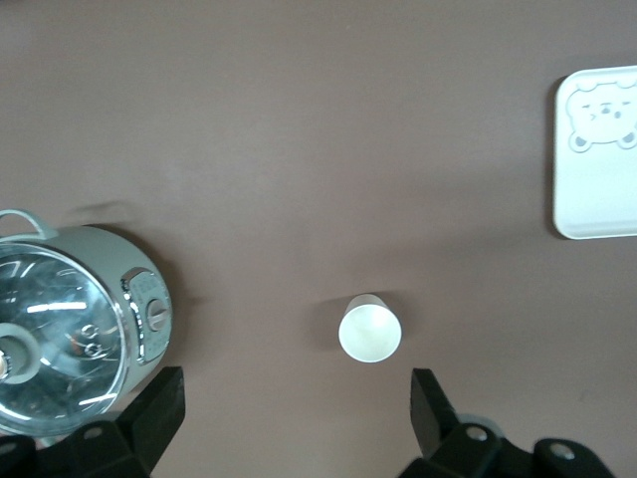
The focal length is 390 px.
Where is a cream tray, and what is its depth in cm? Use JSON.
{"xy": [598, 149], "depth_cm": 51.3}
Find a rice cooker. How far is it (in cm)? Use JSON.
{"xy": [70, 329], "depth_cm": 49.6}
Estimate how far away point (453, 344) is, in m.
0.566
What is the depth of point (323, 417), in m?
0.593
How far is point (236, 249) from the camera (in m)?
0.558
